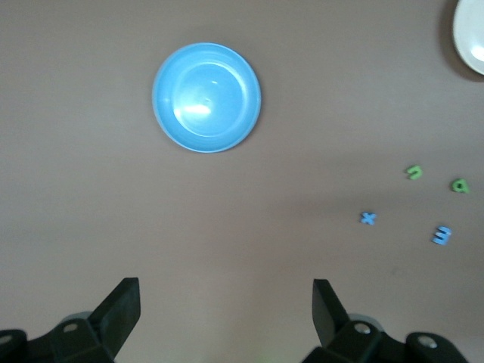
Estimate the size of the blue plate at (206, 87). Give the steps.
Physical size ≈ 19.8 cm
Edge pixels: (206, 43), (206, 152)
Apparent size = 152 − 43 = 109 px
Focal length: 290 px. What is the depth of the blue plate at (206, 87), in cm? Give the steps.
Distance = focal length × physical size ÷ apparent size = 290 × 19.8 ÷ 109 = 52.7 cm
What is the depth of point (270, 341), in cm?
65.8
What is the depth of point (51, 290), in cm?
63.9
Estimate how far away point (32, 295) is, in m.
0.642
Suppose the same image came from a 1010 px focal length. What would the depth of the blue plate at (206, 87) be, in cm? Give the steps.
Distance = focal length × physical size ÷ apparent size = 1010 × 19.8 ÷ 109 = 183.5 cm
